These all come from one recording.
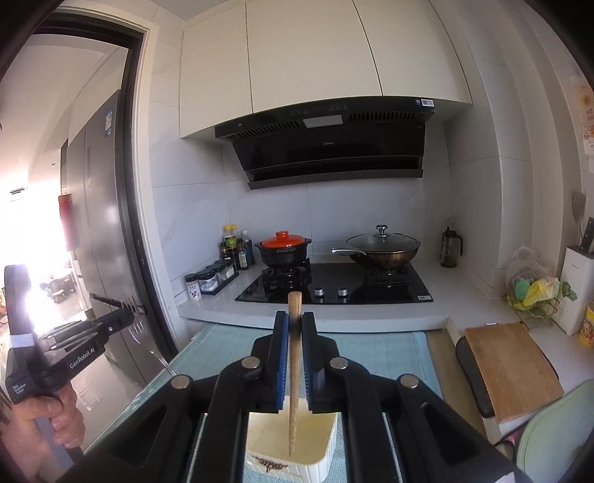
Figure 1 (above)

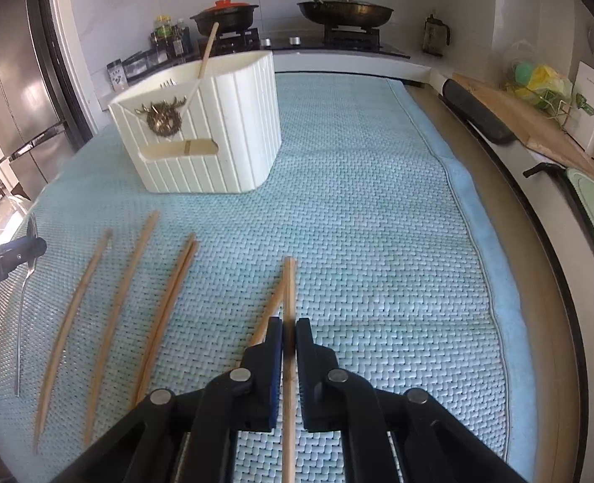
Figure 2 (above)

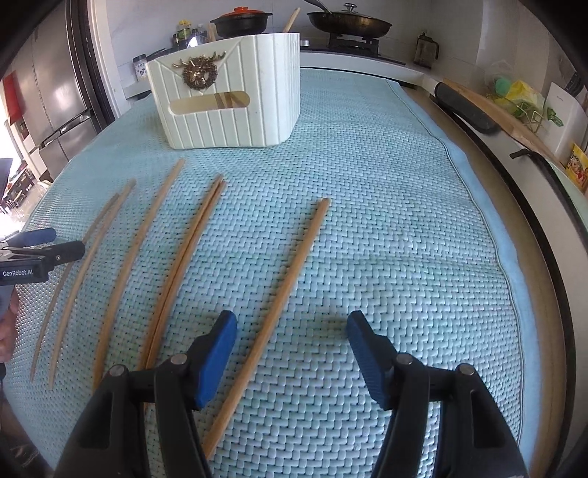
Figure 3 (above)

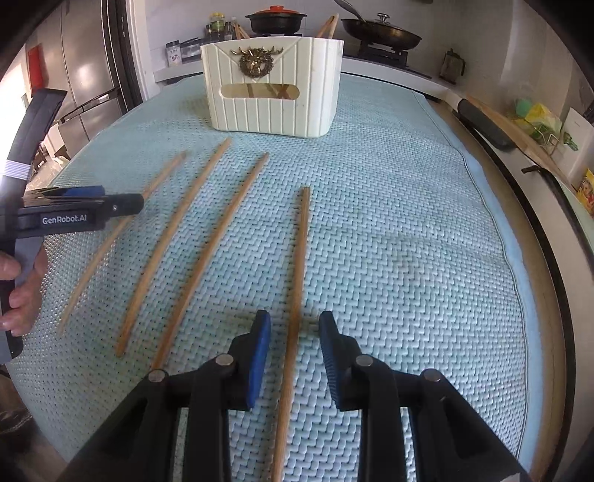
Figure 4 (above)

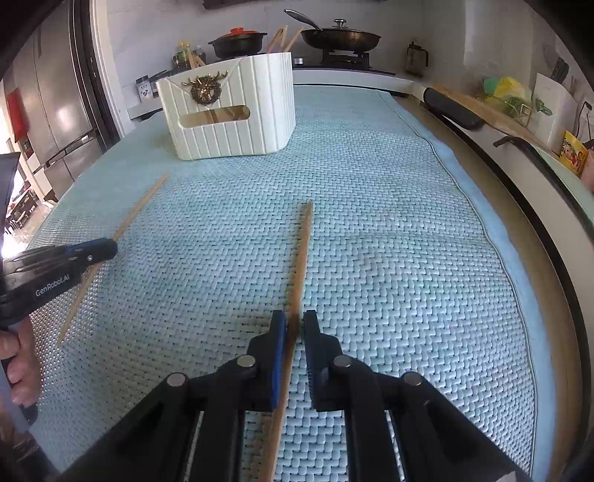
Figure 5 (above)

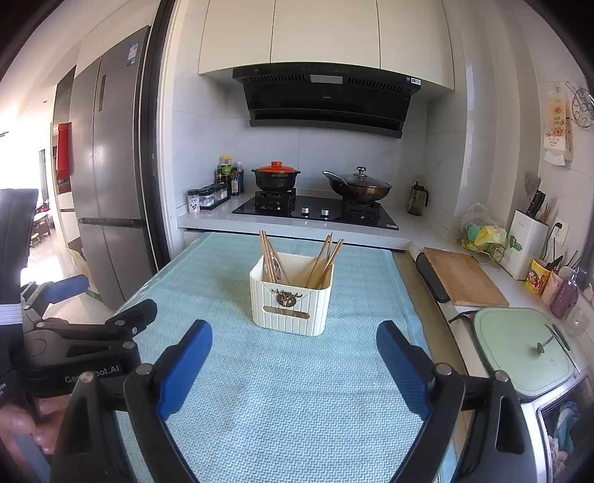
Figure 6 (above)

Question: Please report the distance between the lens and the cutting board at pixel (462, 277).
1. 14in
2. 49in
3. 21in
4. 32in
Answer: 3. 21in

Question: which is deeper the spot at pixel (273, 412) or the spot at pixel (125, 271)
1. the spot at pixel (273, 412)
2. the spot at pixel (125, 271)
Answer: 2. the spot at pixel (125, 271)

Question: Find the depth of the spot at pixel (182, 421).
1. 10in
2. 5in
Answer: 1. 10in

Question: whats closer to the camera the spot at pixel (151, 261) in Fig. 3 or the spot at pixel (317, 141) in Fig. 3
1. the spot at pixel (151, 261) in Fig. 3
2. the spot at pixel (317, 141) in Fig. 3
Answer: 1. the spot at pixel (151, 261) in Fig. 3

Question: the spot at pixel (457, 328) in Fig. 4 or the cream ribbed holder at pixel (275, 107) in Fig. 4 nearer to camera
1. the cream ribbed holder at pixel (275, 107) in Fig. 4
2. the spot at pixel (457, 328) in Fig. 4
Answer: 2. the spot at pixel (457, 328) in Fig. 4

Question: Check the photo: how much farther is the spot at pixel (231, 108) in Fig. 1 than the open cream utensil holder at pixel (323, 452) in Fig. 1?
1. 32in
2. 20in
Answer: 2. 20in

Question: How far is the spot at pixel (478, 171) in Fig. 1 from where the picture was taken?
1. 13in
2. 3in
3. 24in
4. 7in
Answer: 3. 24in

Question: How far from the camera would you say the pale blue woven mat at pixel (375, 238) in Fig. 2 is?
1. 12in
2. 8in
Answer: 2. 8in

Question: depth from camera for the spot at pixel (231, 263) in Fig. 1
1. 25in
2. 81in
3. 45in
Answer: 3. 45in

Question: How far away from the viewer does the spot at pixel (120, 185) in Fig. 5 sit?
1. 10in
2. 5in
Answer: 1. 10in

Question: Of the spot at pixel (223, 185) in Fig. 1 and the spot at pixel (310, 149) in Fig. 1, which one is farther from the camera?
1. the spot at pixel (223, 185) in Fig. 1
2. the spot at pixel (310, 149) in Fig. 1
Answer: 1. the spot at pixel (223, 185) in Fig. 1

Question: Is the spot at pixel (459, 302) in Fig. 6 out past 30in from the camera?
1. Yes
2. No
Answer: 2. No

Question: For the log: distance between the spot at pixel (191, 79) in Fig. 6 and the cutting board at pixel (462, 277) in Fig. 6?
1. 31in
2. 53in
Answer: 2. 53in

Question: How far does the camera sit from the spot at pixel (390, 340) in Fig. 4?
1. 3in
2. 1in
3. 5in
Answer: 3. 5in

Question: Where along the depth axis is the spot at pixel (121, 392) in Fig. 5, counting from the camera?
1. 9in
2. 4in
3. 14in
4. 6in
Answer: 2. 4in

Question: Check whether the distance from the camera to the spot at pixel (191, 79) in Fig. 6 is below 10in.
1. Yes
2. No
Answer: 2. No

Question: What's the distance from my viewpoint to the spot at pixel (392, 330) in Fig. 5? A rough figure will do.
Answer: 5in.

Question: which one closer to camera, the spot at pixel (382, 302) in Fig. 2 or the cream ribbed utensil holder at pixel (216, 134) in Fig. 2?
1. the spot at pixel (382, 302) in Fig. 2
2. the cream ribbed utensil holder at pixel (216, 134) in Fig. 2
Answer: 1. the spot at pixel (382, 302) in Fig. 2

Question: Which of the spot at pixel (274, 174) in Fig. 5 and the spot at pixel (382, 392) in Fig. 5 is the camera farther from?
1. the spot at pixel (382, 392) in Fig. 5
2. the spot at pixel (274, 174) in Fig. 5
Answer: 2. the spot at pixel (274, 174) in Fig. 5

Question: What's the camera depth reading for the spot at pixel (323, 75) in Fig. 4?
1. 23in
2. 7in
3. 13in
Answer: 2. 7in

